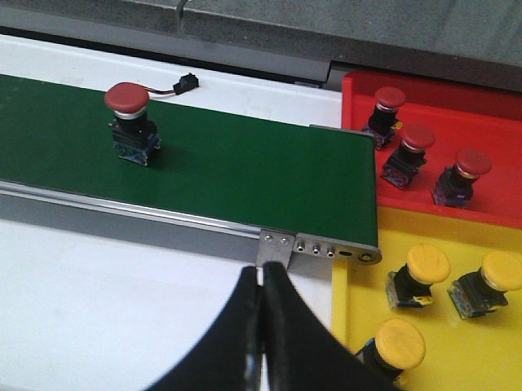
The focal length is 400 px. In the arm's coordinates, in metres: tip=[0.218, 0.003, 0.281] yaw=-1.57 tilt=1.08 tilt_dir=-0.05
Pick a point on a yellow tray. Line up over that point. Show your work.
Yellow tray: pixel (474, 353)
Spot straight below the gripper: below the image
Offset right in the image ≈ 0.218 m
Offset up in the image ≈ 0.078 m
Image right, in the arm's axes = (cos(yaw), sin(yaw)) = (cos(-1.57), sin(-1.57)) = (0.001, -1.000)
Image up, in the arm's axes = (-sin(yaw), cos(yaw)) = (1.000, 0.001)
Move = offset right × image right + offset up × image up = 0.218 × (0.001, -1.000) + 0.078 × (1.000, 0.001) = (0.078, -0.218) m
Target = tip + move = (0.218, 0.003) + (0.078, -0.218) = (0.296, -0.215) m
Length of the move = √(0.078² + (-0.218)²) = 0.232 m
Already lined up (within 0.02 m)? 0.232 ≥ 0.02, so no
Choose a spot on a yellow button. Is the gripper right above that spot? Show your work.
Yellow button: pixel (400, 342)
Spot straight below the gripper: below the image
Offset right in the image ≈ 0.118 m
Offset up in the image ≈ 0.060 m
Image right, in the arm's axes = (cos(yaw), sin(yaw)) = (cos(-1.57), sin(-1.57)) = (0.001, -1.000)
Image up, in the arm's axes = (-sin(yaw), cos(yaw)) = (1.000, 0.001)
Move = offset right × image right + offset up × image up = 0.118 × (0.001, -1.000) + 0.060 × (1.000, 0.001) = (0.060, -0.118) m
Target = tip + move = (0.218, 0.003) + (0.060, -0.118) = (0.278, -0.115) m
Length of the move = √(0.060² + (-0.118)²) = 0.132 m
Lined up (within 0.02 m)? 0.132 ≥ 0.02, so no
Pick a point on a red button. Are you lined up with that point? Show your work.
Red button: pixel (127, 98)
Spot straight below the gripper: below the image
Offset right in the image ≈ -0.110 m
Offset up in the image ≈ 0.243 m
Image right, in the arm's axes = (cos(yaw), sin(yaw)) = (cos(-1.57), sin(-1.57)) = (0.001, -1.000)
Image up, in the arm's axes = (-sin(yaw), cos(yaw)) = (1.000, 0.001)
Move = offset right × image right + offset up × image up = -0.110 × (0.001, -1.000) + 0.243 × (1.000, 0.001) = (0.243, 0.110) m
Target = tip + move = (0.218, 0.003) + (0.243, 0.110) = (0.461, 0.113) m
Length of the move = √(0.243² + 0.110²) = 0.267 m
Lined up (within 0.02 m)? 0.267 ≥ 0.02, so no
